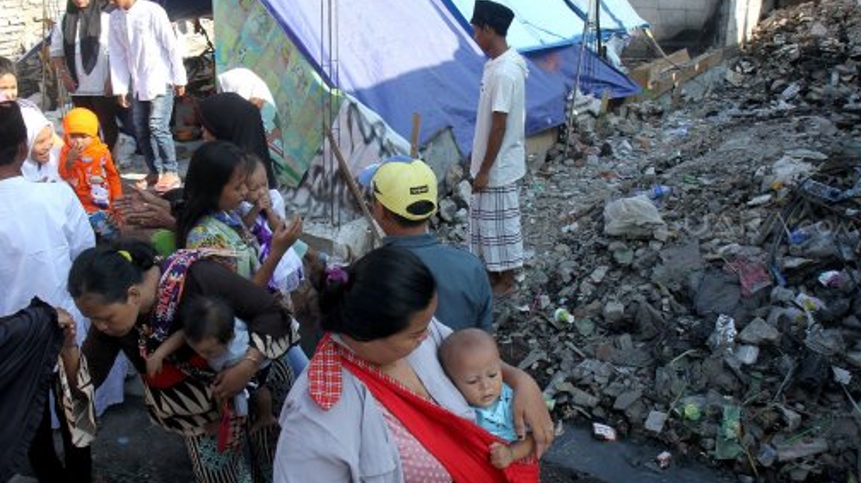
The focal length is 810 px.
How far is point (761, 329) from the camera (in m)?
4.059
